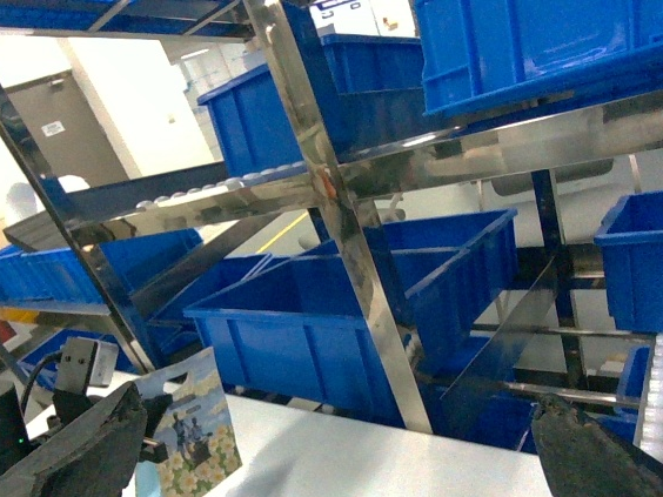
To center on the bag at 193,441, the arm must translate left.
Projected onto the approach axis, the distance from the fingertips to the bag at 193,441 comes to 28cm.
